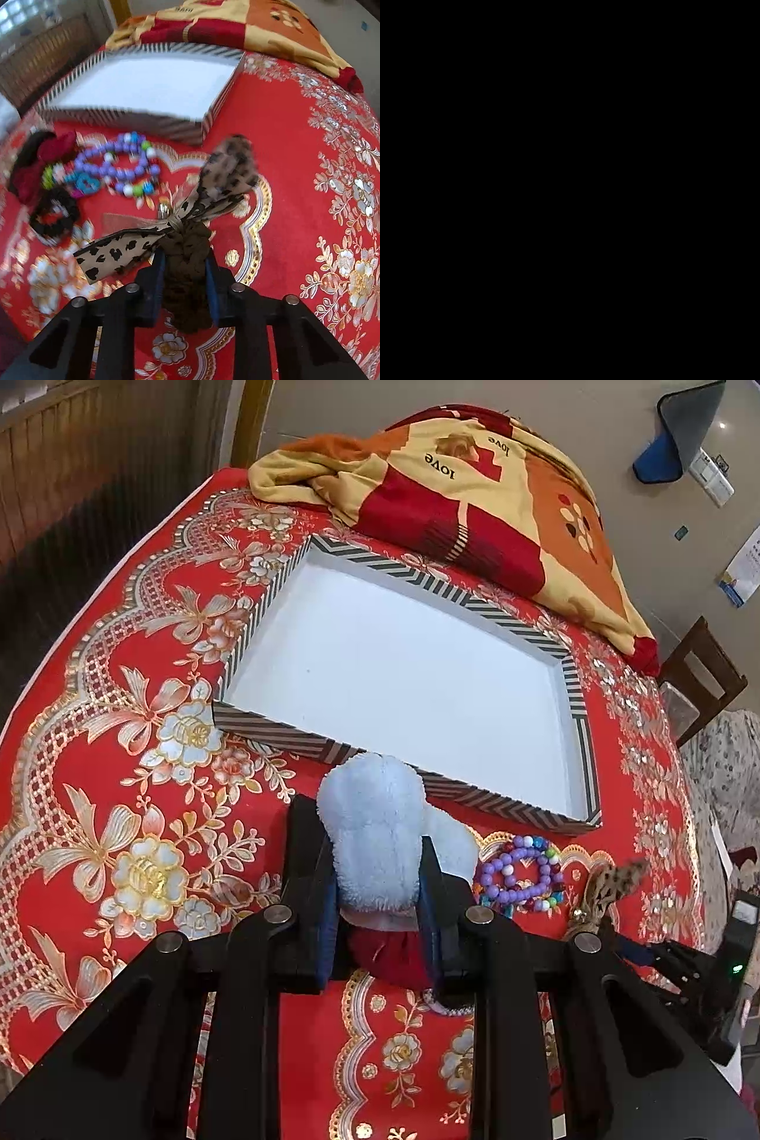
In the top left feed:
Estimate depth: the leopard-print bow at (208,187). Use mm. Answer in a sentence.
The range from the camera to the leopard-print bow at (208,187) is 120 mm.

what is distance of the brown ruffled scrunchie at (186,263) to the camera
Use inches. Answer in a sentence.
The brown ruffled scrunchie at (186,263) has a depth from the camera of 4.0 in.

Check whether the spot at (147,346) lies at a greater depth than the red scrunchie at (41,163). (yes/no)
no

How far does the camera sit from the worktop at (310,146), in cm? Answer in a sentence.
From the viewpoint of this photo, the worktop at (310,146) is 17.6 cm away.

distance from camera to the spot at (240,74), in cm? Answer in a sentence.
In this image, the depth of the spot at (240,74) is roughly 25.2 cm.

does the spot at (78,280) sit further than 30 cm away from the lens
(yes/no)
no

